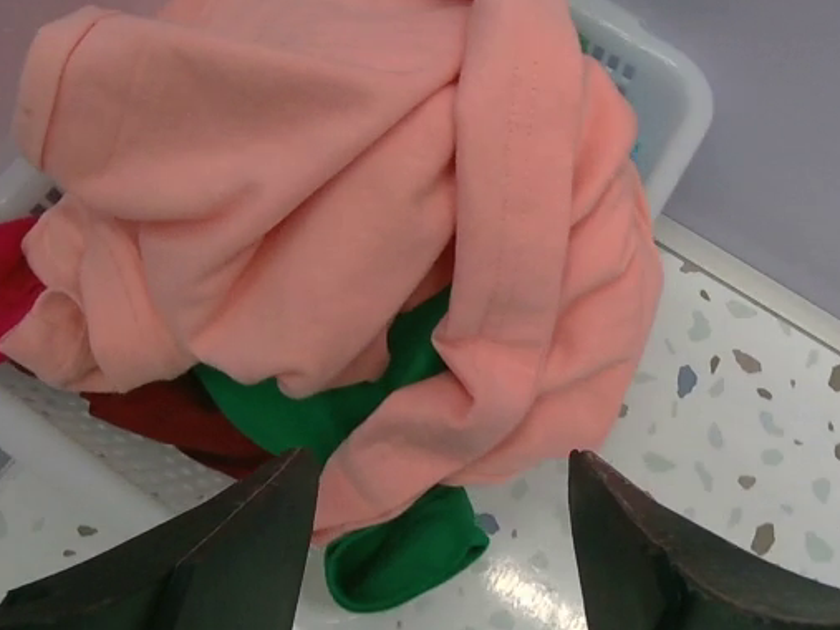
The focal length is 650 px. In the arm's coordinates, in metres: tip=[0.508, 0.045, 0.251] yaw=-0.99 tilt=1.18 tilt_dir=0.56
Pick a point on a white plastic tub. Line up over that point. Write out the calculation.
White plastic tub: at (43, 426)
Spot straight below the gripper: (432, 514)
Gap right in the image ≈ -0.166 m
Gap up in the image ≈ 0.036 m
Image right, in the arm's axes = (cos(yaw), sin(yaw)) = (cos(-0.99), sin(-0.99)) = (0.549, -0.836)
Image up, in the arm's axes = (-sin(yaw), cos(yaw)) = (0.836, 0.549)
Move = gap right · image right + gap up · image up = -0.166 · (0.549, -0.836) + 0.036 · (0.836, 0.549) = (-0.061, 0.159) m
New position = tip + move = (0.508, 0.045) + (-0.061, 0.159) = (0.447, 0.204) m
Length of the move = √((-0.061)² + 0.159²) = 0.170 m
Lined up before the move (within 0.02 m)? 0.170 ≥ 0.02, so no
